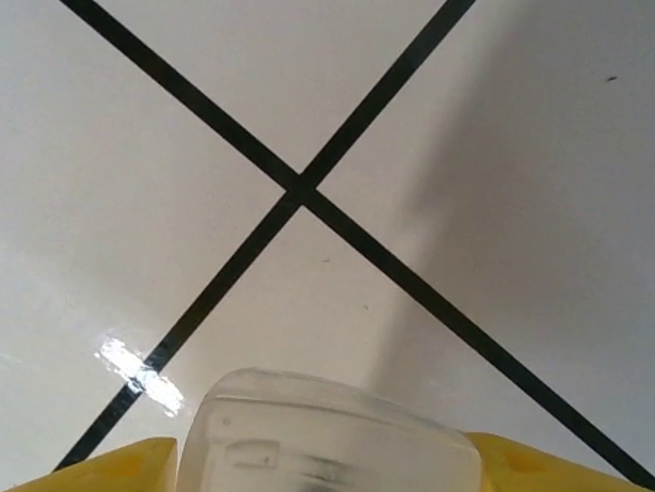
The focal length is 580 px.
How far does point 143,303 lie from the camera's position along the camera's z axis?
0.11 m

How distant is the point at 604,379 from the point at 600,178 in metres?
0.04

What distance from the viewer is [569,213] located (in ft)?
0.36

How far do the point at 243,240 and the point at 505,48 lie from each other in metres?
0.06

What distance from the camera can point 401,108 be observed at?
0.347 ft

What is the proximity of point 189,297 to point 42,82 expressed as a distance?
4.9 centimetres

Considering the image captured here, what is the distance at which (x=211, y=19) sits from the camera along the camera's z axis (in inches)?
4.04

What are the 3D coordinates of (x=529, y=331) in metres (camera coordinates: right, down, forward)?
(0.039, 0.017, 0.114)

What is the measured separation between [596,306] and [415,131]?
0.160ft

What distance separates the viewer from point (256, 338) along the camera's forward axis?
11.5cm

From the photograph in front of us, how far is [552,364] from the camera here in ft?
0.38

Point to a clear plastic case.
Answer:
(328,489)

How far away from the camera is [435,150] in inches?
4.22

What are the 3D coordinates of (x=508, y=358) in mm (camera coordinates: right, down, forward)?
(36, 22, 115)

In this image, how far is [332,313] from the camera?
0.11 metres
